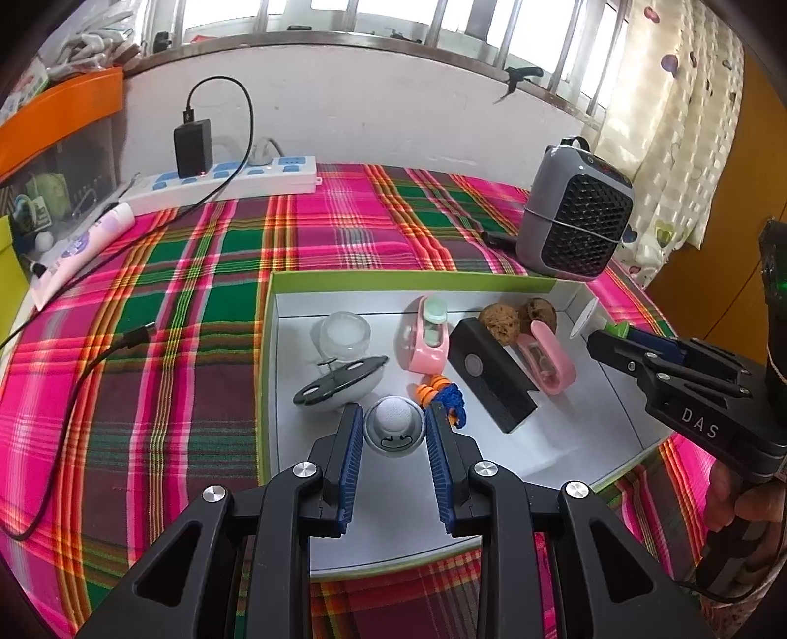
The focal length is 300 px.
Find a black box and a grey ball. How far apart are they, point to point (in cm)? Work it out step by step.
Black box: at (491, 373), depth ≈ 15.2 cm
Grey ball: at (395, 429), depth ≈ 10.2 cm
Gap across the image ≈ 5.2 cm
Depth gap = 15.2 − 10.2 = 5.0 cm
Total distance = √(gap across the image² + depth gap²) = √(5.2² + 5.0²) = 7.2 cm
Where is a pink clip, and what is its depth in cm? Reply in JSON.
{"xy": [546, 360], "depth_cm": 17.5}
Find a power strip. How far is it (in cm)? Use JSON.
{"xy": [216, 179], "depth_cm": 26.0}
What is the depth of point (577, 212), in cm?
21.6
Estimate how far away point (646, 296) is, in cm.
32.8
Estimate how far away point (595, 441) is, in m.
0.157
